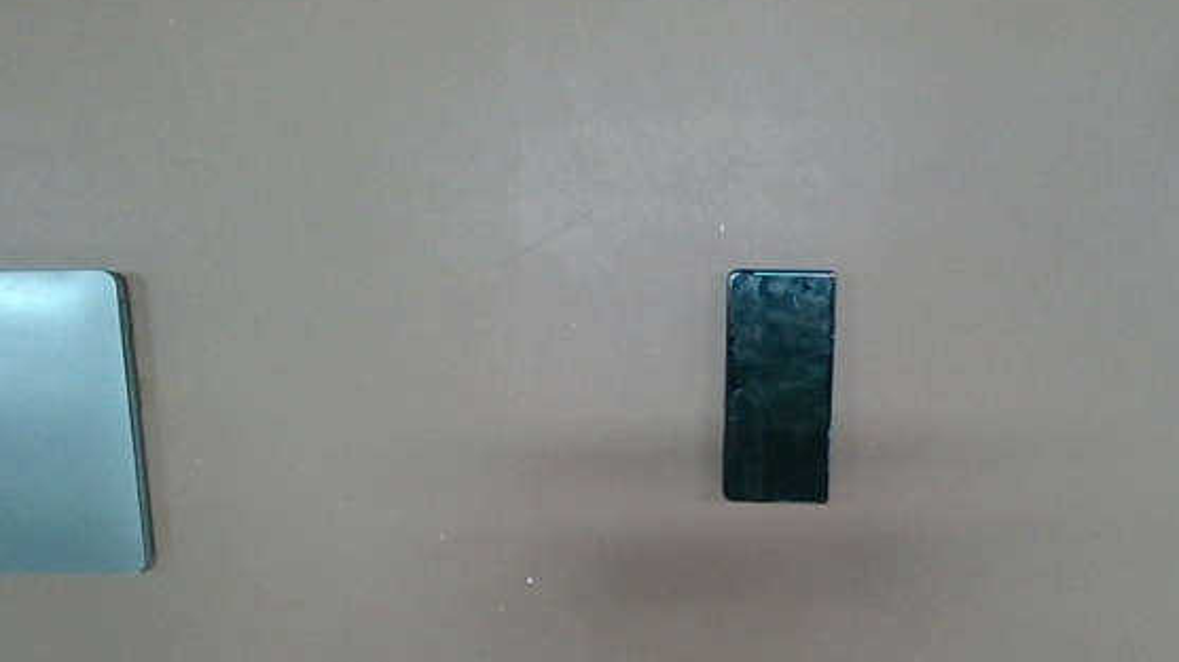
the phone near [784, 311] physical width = 2.7 inches.
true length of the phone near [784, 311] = 6.1 inches.
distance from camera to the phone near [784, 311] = 21.5 inches.
